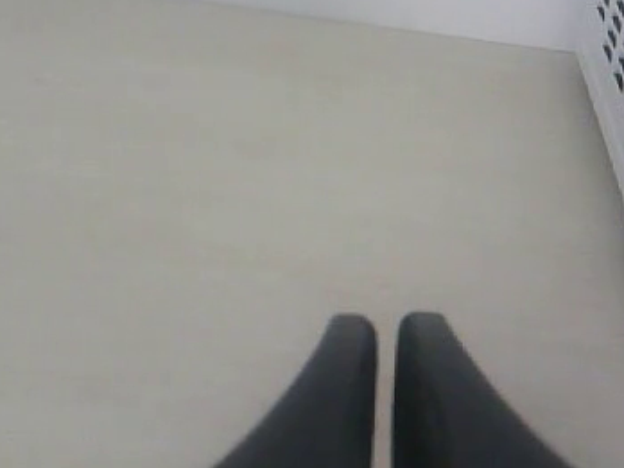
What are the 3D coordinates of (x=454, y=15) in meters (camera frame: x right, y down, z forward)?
(0.106, -0.163, 0.644)

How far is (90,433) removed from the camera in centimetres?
34.8

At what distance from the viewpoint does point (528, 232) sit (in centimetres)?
47.0

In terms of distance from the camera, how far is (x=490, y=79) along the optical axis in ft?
2.006

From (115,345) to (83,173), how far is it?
0.131m

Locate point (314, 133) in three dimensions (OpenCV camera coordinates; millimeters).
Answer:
(2, -61, 533)

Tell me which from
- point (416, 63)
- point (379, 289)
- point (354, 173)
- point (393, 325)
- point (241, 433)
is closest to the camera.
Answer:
point (393, 325)

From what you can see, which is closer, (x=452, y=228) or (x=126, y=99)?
(x=452, y=228)

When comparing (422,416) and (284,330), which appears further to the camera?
(284,330)

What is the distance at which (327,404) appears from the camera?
0.297 ft

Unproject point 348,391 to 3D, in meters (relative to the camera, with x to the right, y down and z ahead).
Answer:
(0.004, 0.016, 0.093)

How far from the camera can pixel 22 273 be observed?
0.417 m

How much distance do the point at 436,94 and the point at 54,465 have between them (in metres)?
0.354

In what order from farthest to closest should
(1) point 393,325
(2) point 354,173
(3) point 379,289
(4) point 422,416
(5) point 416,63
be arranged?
1. (5) point 416,63
2. (2) point 354,173
3. (3) point 379,289
4. (1) point 393,325
5. (4) point 422,416

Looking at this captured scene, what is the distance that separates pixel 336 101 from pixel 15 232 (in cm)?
21.8

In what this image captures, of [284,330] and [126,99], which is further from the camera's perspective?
[126,99]

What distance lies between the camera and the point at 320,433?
3.33 inches

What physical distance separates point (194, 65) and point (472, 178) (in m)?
0.207

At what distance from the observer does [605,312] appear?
421mm

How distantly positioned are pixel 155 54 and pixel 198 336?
10.60 inches

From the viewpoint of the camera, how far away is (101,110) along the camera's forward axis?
0.536m

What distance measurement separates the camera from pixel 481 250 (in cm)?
45.4

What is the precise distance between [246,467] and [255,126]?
1.523 ft
